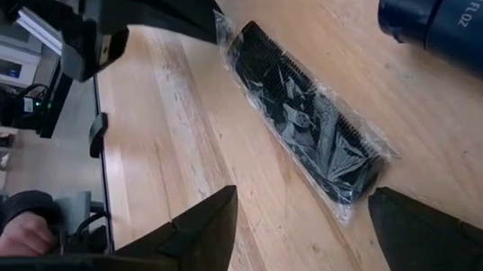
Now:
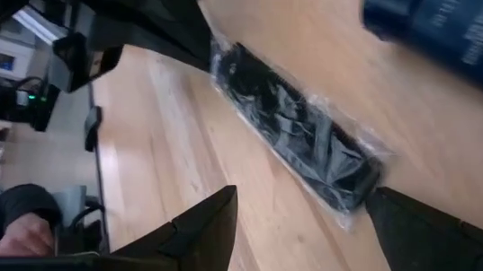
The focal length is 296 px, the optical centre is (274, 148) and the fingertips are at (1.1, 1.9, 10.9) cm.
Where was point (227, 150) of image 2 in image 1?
[235, 155]
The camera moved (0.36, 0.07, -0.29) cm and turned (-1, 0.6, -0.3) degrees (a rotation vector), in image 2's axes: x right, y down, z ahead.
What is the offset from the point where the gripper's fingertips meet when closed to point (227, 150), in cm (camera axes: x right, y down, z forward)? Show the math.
Match in image 1: (235, 155)
Lens distortion: small
With the camera's turn undone = (235, 155) rotated by (1, -0.6, 0.3) degrees = (232, 150)
Shift in x = 232 - 227 = 5 px, too small to triangulate
Estimated depth ≈ 17.5 cm
Right of the camera = (x - centre x) × depth / focal length = (227 - 274) × 17.5 / 296 = -2.8 cm
Down from the camera = (y - centre y) × depth / focal length = (150 - 148) × 17.5 / 296 = 0.1 cm
Offset = (right, down, depth) - fingertips = (-2.8, 0.1, 17.5) - (1.1, 1.9, 10.9) = (-3.9, -1.8, 6.6) cm
Between the fingers? no
